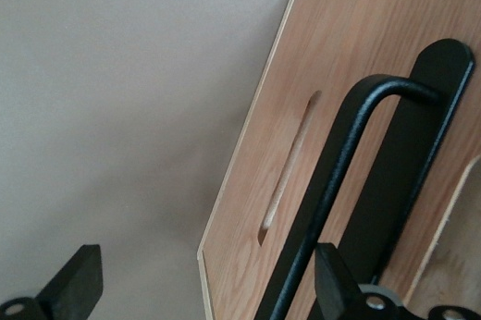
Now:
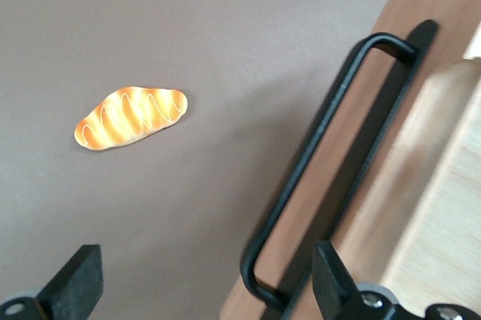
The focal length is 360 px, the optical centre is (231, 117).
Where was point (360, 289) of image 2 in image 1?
on the gripper
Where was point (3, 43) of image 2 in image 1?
out of view
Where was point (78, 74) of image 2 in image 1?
out of view
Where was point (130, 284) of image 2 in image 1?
out of view
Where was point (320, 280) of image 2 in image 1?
on the gripper
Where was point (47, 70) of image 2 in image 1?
out of view
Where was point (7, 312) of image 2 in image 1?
on the gripper
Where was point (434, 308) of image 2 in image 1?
on the gripper
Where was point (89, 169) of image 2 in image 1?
out of view
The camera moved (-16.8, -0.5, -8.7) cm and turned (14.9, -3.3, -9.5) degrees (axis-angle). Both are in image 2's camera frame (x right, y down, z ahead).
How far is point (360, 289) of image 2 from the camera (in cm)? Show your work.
Match in image 1: it moves with the camera, so can't triangulate
Estimated depth ≈ 11.7 cm
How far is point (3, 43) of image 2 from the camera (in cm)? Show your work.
Match in image 1: out of view, so can't triangulate
Estimated depth ≈ 42.1 cm
